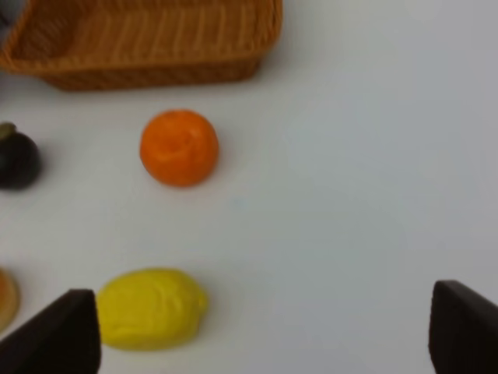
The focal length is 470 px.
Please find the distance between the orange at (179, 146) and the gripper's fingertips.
The orange at (179, 146) is 30.3 cm away.
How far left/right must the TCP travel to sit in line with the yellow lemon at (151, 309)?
About 6.4 cm to the left.
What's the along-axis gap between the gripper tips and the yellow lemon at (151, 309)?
It's 16.6 cm.
